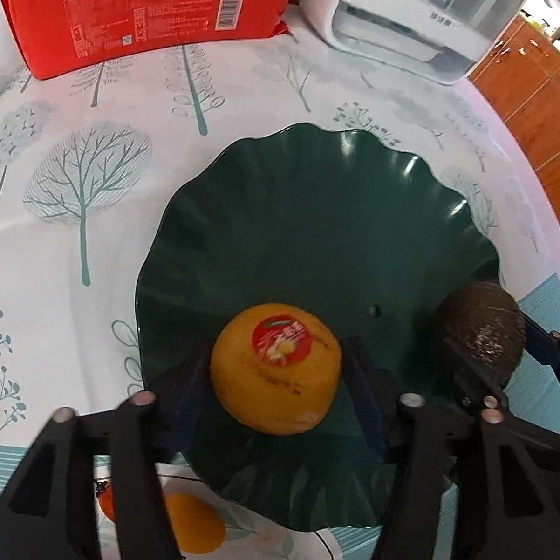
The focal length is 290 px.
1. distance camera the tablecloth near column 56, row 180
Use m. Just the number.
0.147
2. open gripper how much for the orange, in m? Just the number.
0.047
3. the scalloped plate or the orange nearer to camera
orange
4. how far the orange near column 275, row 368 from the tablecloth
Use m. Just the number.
0.186
